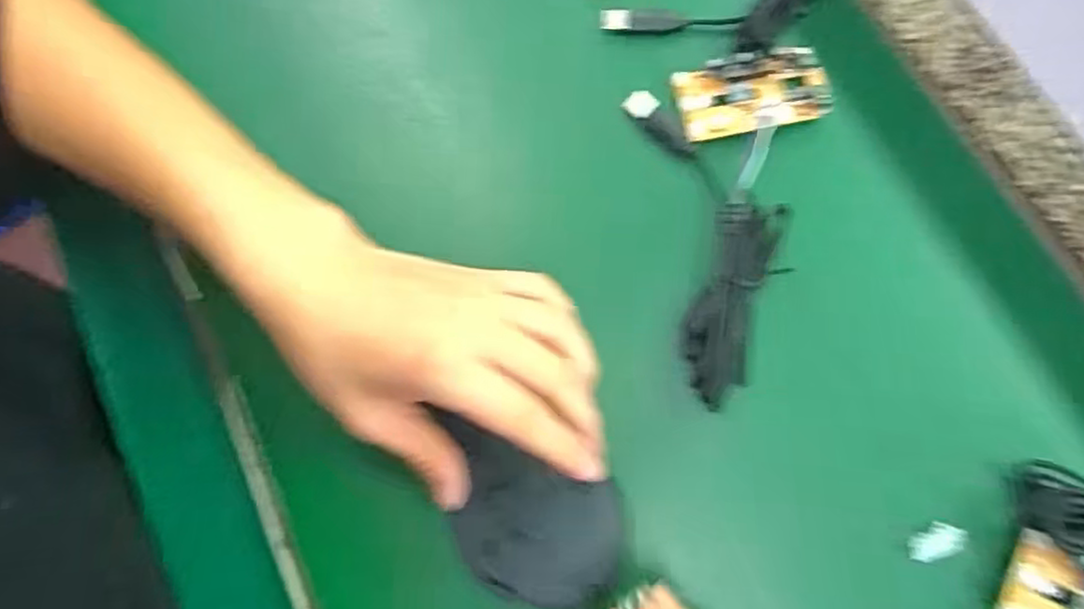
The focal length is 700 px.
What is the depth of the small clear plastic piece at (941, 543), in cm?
32.6
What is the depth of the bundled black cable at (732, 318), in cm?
35.1
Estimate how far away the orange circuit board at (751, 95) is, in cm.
38.2
